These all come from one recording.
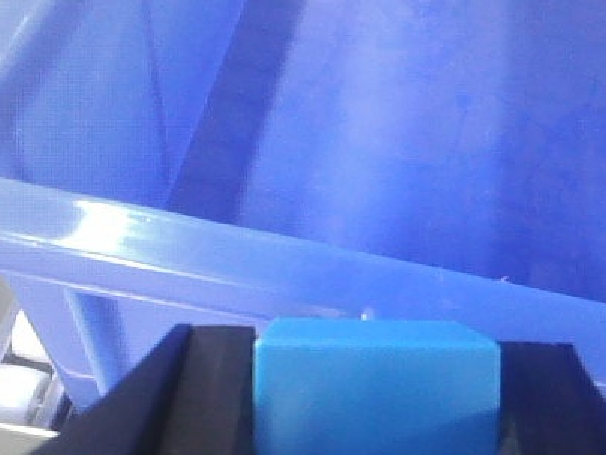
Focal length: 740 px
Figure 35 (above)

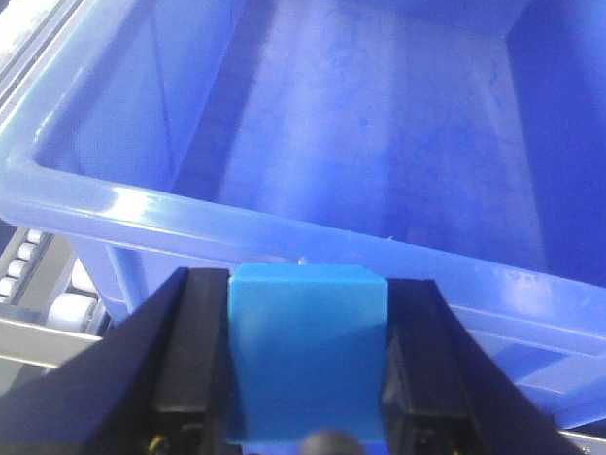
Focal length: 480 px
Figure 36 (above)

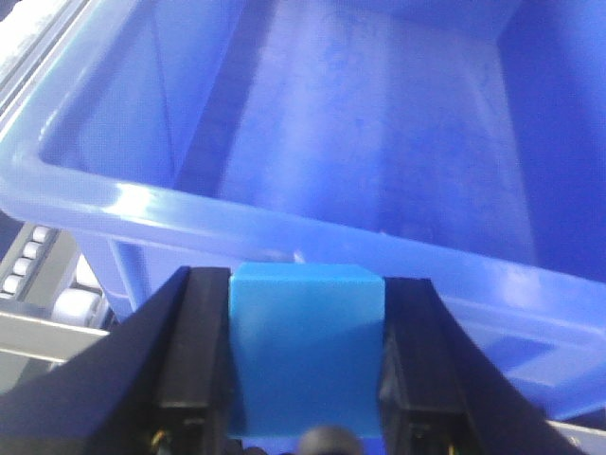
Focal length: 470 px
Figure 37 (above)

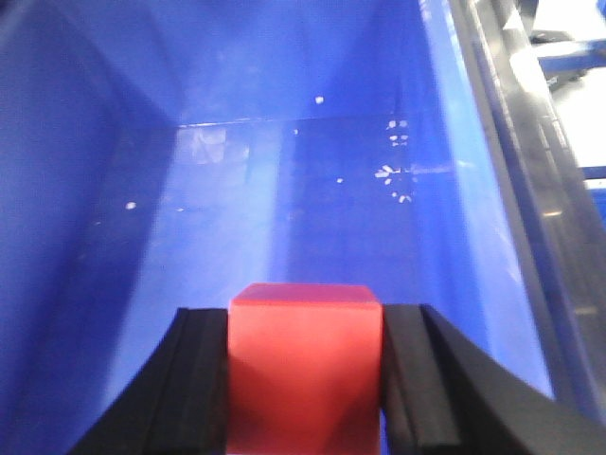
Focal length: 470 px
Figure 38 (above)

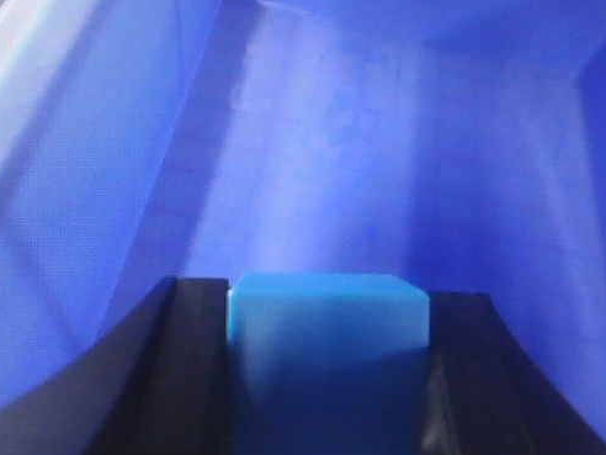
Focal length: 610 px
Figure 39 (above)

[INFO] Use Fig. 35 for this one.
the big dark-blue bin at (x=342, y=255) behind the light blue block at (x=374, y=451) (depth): 7.9 centimetres.
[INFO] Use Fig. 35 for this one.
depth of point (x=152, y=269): 17.4 centimetres.
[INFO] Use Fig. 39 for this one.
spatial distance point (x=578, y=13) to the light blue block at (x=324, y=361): 47.2 centimetres.
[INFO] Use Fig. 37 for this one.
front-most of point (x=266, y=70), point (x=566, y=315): Point (x=566, y=315).
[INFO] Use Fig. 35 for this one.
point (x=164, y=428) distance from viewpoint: 9.2 centimetres.
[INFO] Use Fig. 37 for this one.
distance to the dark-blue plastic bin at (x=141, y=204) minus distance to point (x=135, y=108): -9.2 centimetres.
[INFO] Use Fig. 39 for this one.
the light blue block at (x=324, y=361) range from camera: 9.9 centimetres.
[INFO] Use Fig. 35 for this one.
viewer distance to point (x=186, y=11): 35.2 centimetres.
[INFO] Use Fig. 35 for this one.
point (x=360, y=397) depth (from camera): 10.0 centimetres.
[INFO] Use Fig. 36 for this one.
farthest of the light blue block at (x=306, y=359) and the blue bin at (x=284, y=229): The blue bin.
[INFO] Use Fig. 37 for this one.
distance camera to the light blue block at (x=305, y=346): 10.2 centimetres.
